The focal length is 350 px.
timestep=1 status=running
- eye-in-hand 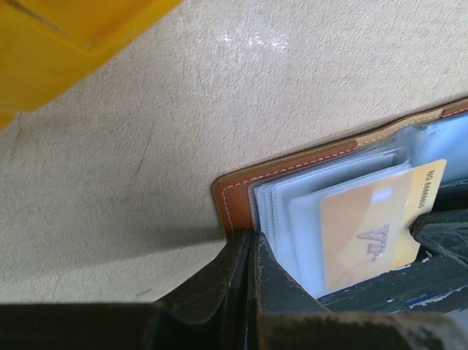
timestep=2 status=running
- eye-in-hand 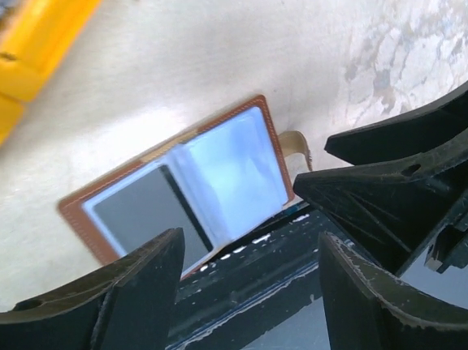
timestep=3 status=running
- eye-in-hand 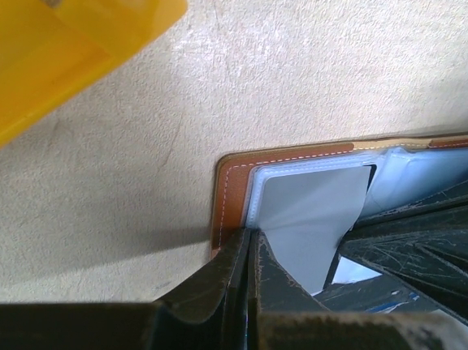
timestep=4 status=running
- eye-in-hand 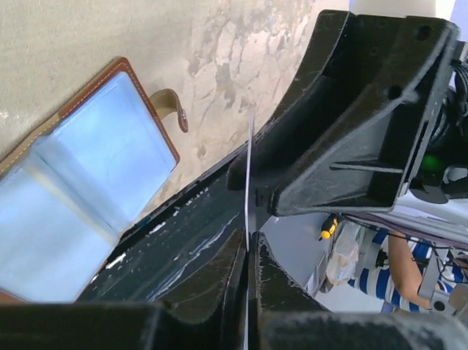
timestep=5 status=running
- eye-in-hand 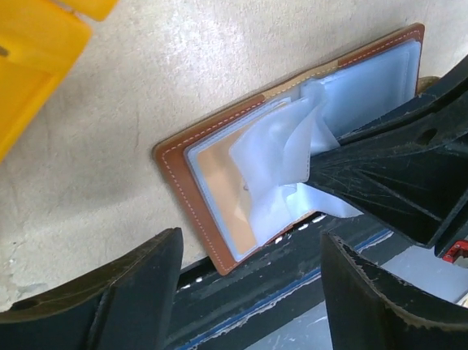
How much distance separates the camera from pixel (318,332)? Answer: From the look of it, pixel (318,332) is 34.6 centimeters from the camera.
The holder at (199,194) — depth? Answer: Seen from the camera, the holder at (199,194) lies at a depth of 17.9 centimeters.
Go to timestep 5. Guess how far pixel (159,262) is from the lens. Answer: From where the picture was taken, pixel (159,262) is about 11.6 centimeters away.
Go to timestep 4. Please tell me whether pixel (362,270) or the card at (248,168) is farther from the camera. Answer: Of pixel (362,270) and the card at (248,168), the one sitting further away is pixel (362,270).
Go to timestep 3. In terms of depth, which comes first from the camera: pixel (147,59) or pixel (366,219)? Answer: Out of pixel (147,59) and pixel (366,219), closest to the camera is pixel (147,59).
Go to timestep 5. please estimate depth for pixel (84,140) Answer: Relative to the camera, pixel (84,140) sits at a depth of 14.3 centimeters.
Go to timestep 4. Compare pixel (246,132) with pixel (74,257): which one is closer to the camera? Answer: Between pixel (246,132) and pixel (74,257), the one closer to the camera is pixel (74,257).
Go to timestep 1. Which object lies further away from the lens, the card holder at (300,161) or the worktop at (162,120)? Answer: Of the card holder at (300,161) and the worktop at (162,120), the one with the larger depth is the card holder.
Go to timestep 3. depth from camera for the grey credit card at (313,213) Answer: Looking through the camera, the grey credit card at (313,213) is about 15.3 centimeters away.
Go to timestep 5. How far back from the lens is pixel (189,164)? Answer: The distance between the lens and pixel (189,164) is 16.7 centimeters.
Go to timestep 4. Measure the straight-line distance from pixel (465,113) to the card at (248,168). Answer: The vector from pixel (465,113) to the card at (248,168) has a length of 16.4 centimeters.
